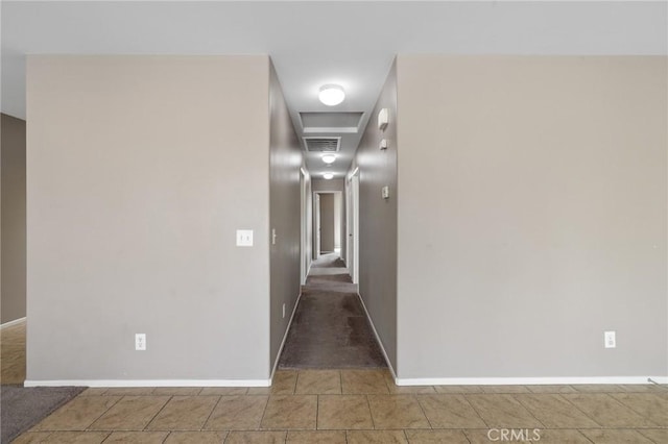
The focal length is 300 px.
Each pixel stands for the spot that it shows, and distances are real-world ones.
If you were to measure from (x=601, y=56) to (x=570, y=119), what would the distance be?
0.54 meters

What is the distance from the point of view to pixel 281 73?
102 inches

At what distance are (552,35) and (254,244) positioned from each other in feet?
8.39

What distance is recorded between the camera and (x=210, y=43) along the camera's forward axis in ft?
6.92

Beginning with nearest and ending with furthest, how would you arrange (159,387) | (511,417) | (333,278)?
(511,417) < (159,387) < (333,278)

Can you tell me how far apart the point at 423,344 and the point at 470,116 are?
69.8 inches

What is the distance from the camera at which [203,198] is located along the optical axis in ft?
7.43

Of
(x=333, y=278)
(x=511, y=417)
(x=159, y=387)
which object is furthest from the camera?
(x=333, y=278)

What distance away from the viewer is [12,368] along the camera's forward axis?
98.7 inches

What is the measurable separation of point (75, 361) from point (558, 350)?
3647mm

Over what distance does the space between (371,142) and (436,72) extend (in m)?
1.34

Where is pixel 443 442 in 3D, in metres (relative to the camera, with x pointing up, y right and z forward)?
(-1.24, 0.61, 1.67)

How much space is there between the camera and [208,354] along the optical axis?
7.38 ft

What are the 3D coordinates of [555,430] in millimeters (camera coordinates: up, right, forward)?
(-1242, 1316, 1771)

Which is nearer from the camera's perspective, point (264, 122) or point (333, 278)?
point (264, 122)

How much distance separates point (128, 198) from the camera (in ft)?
7.40

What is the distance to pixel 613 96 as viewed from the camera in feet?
7.54

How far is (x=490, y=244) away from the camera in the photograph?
2.28m

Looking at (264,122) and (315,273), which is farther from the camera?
(315,273)

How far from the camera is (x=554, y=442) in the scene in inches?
66.2

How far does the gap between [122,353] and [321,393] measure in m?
1.52

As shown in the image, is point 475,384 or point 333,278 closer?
point 475,384

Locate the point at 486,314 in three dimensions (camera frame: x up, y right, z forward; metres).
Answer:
(-0.70, 1.16, 2.27)
